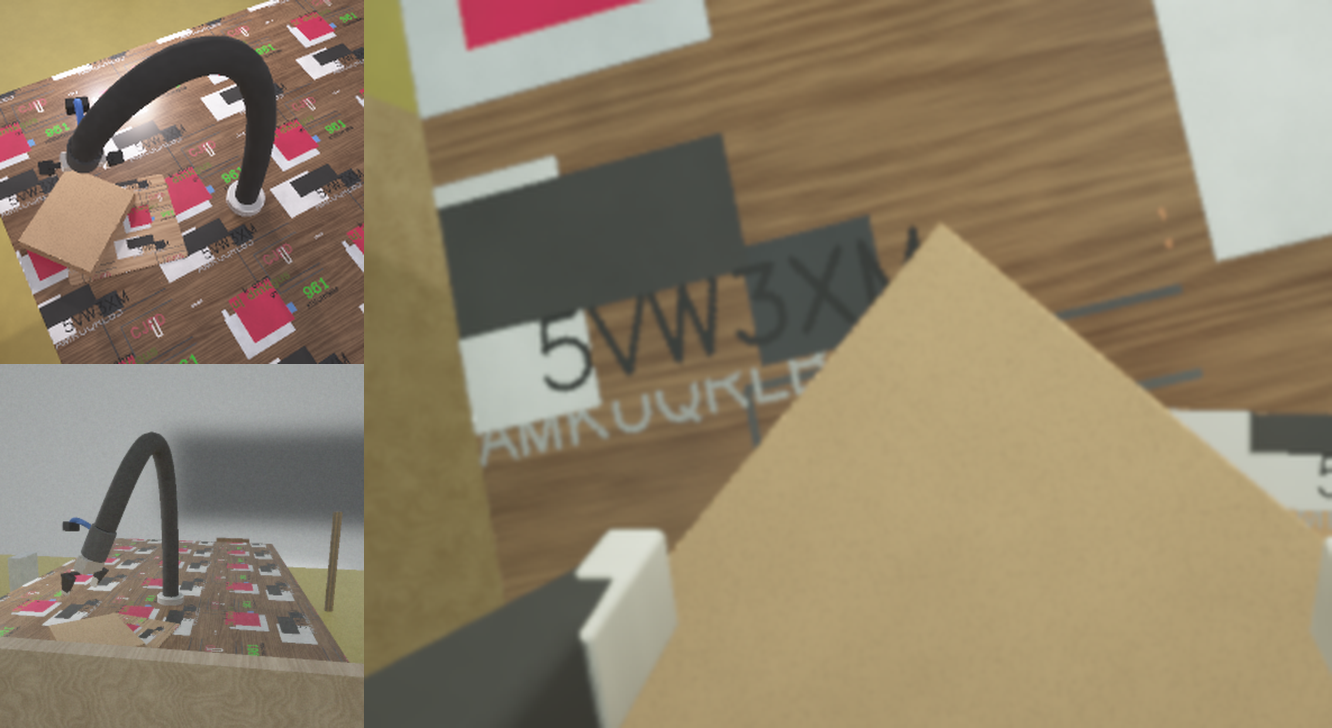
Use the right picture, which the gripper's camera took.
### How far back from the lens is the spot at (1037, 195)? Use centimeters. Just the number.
26.8

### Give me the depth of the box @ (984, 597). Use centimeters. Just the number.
23.4

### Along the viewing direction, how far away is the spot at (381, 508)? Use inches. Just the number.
29.8

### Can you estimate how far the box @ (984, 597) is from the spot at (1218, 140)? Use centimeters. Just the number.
15.8

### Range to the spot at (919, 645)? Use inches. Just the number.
9.4

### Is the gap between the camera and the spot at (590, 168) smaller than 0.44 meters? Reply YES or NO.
YES

